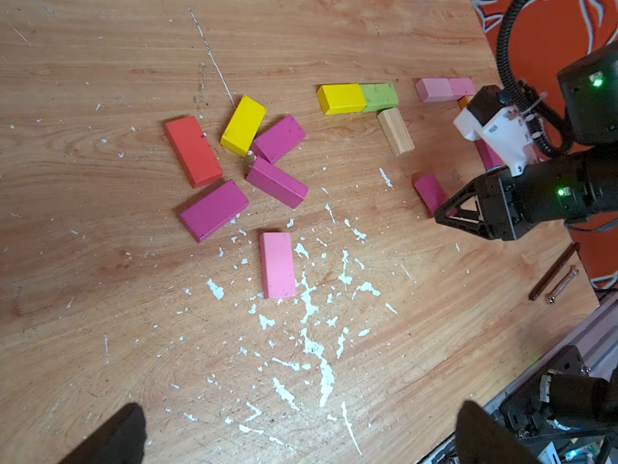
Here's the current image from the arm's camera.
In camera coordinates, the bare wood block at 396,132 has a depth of 0.427 meters.
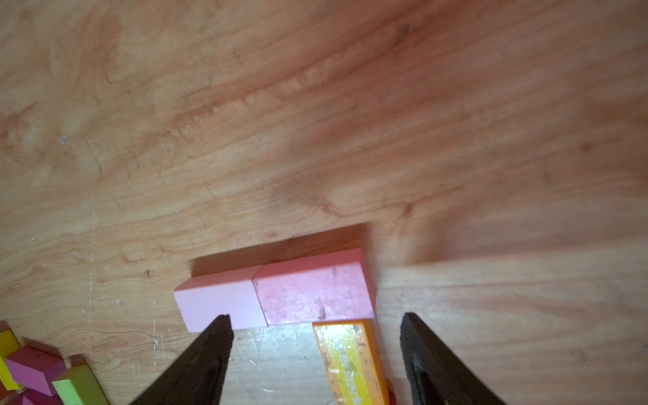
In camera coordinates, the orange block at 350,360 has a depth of 0.120 meters.
